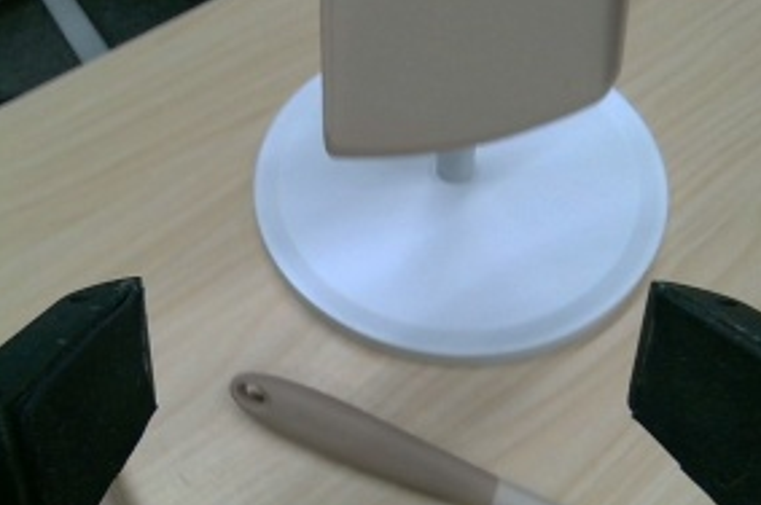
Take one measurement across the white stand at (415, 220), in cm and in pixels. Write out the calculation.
Real span ≈ 19.7 cm
Edges: (257, 213), (663, 231)
Span in pixels = √((663 - 257)² + (231 - 213)²) = 406 px
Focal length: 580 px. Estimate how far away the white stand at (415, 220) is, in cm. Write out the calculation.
Depth = focal length × real span / span in pixels = 580 × 19.7 / 406 = 28.1 cm
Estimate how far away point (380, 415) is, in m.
0.26
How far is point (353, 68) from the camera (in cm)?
17.7
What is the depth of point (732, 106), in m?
0.32
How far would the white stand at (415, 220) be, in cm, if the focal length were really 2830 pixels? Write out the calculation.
Depth = focal length × real span / span in pixels = 2830 × 19.7 / 406 = 137.3 cm
